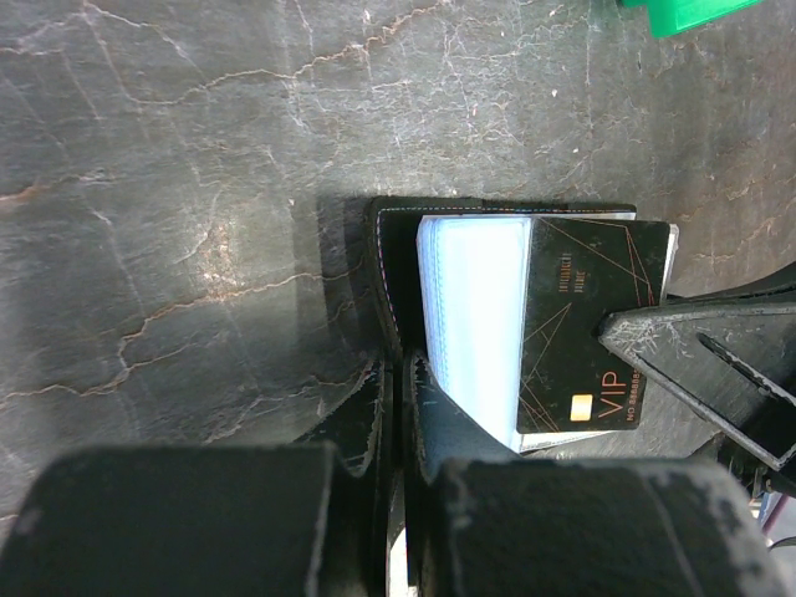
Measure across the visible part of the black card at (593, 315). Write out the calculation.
Physical size ≈ 8.3 cm
Opposite edges: (585, 430), (601, 221)
Size in pixels = sqrt((601 - 585)^2 + (430 - 221)^2) = 210 px
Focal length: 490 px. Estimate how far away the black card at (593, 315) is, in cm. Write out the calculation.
Distance from the camera = focal length * physical size / size in pixels = 490 * 8.3 / 210 = 19.4 cm
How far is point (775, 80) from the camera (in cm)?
32.7
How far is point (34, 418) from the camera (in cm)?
10.0
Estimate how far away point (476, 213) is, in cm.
16.8
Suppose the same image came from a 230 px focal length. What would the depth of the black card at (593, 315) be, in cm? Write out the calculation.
Distance from the camera = focal length * physical size / size in pixels = 230 * 8.3 / 210 = 9.1 cm
